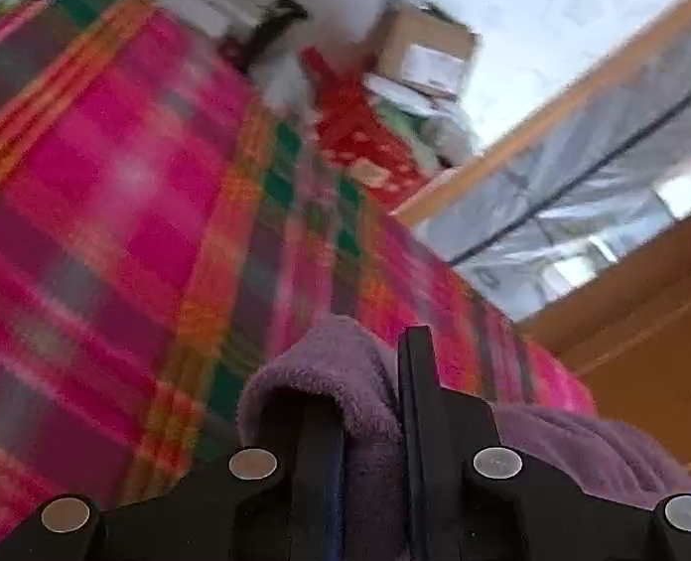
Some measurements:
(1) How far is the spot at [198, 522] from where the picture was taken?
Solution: Roughly 7 centimetres.
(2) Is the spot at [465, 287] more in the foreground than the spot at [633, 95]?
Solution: Yes.
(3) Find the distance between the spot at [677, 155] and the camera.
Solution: Roughly 181 centimetres.
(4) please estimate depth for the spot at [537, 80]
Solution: Roughly 138 centimetres.
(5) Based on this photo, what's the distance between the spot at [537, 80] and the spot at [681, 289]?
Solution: Roughly 89 centimetres.
